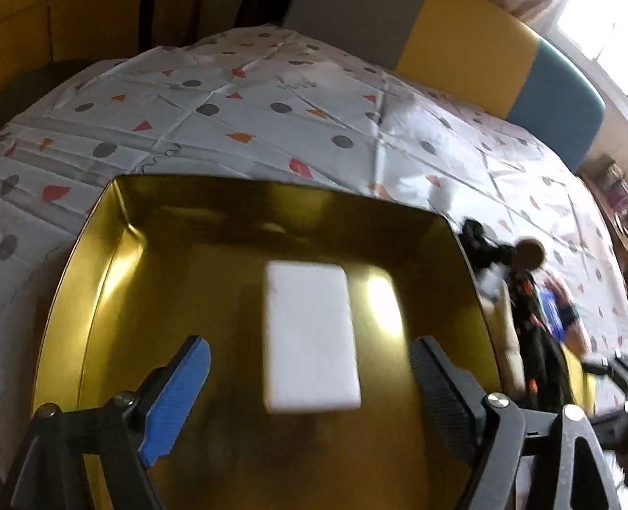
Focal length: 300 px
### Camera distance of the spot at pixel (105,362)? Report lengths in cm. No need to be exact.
Approximately 15 centimeters.

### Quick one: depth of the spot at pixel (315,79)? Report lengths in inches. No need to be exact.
17 inches from the camera.

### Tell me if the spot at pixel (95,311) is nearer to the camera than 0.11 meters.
no

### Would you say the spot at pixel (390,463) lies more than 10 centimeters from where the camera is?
yes

